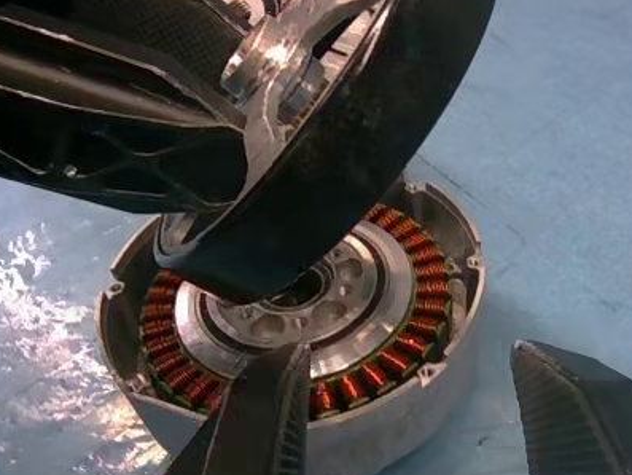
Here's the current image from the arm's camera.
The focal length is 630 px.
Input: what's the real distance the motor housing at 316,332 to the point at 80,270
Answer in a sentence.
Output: That's roughly 4 inches.
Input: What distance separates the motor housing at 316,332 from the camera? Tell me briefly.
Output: About 6 inches from the camera.
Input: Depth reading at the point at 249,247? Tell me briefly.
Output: About 3 inches from the camera.
